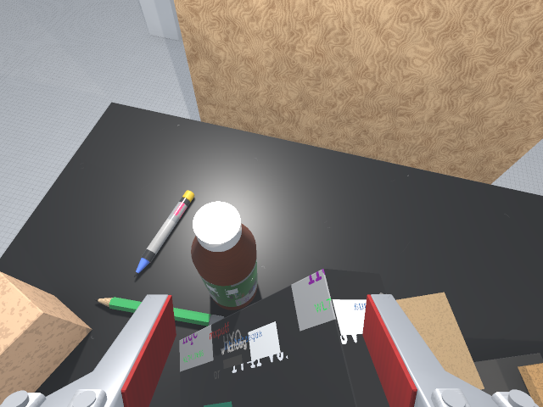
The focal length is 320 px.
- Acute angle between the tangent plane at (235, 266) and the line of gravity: 21 degrees
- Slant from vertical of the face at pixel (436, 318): 90 degrees
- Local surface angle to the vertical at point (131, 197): 90 degrees
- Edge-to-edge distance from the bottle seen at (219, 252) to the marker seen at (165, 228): 6.4 cm
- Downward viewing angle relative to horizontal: 60 degrees
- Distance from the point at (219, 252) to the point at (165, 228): 15.7 cm
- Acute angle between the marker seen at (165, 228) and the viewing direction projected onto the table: 21 degrees
